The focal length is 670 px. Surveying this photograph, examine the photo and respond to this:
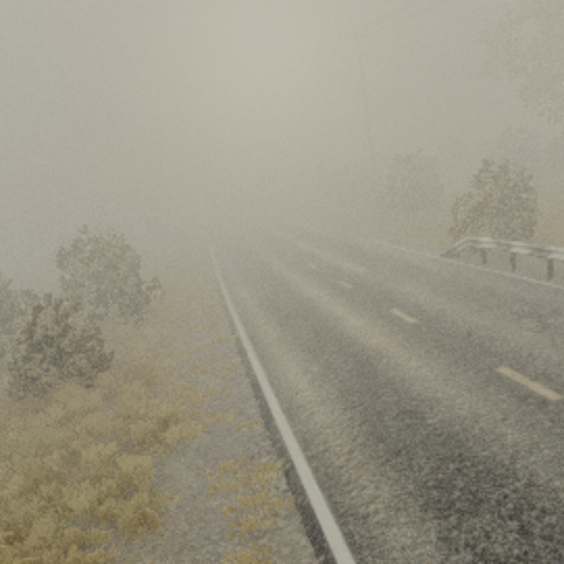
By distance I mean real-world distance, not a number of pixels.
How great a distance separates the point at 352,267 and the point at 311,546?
59.2 ft

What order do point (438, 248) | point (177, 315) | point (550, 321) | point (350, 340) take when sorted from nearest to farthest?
point (550, 321) < point (350, 340) < point (177, 315) < point (438, 248)

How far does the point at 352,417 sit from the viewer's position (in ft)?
33.7

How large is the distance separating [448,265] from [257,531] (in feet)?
50.2

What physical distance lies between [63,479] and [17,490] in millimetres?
993

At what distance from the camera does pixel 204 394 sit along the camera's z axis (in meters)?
13.9

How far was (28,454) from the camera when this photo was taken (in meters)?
11.7

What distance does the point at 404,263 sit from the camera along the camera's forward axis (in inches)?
924

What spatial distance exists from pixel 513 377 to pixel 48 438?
8.70 meters

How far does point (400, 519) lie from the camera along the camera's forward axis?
7.01m

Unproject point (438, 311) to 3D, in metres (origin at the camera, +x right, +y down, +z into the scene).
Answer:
(3.54, 0.79, 15.64)

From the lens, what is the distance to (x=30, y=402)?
14.8m

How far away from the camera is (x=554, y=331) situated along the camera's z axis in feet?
40.6

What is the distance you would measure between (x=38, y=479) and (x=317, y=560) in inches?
216

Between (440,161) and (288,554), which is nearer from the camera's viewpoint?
(288,554)

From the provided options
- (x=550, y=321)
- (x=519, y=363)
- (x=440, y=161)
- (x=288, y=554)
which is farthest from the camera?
(x=440, y=161)

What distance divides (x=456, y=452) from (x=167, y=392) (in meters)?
7.71

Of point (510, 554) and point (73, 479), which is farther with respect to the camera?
point (73, 479)

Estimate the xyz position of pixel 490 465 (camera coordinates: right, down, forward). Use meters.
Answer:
(2.45, 2.20, 7.76)

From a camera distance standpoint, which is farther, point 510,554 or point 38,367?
point 38,367
